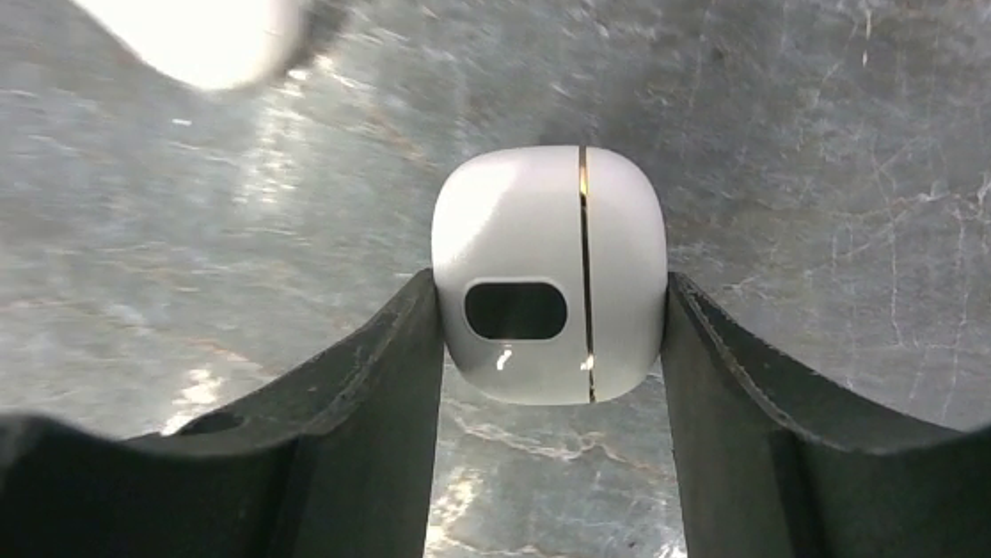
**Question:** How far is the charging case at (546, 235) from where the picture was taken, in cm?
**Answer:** 12.3 centimeters from the camera.

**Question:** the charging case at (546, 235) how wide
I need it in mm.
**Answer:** 43 millimeters

